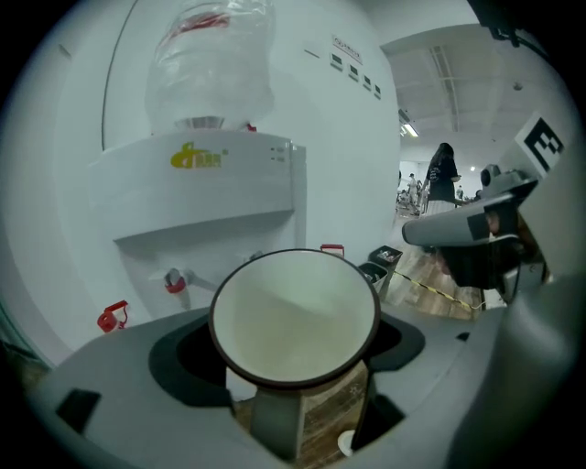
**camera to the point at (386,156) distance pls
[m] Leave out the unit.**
0.779

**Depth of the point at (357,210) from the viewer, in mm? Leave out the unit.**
734

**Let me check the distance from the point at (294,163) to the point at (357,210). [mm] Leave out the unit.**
664

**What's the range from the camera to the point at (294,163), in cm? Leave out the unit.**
17.8

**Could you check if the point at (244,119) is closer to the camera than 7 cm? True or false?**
false

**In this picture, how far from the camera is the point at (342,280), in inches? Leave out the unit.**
3.3

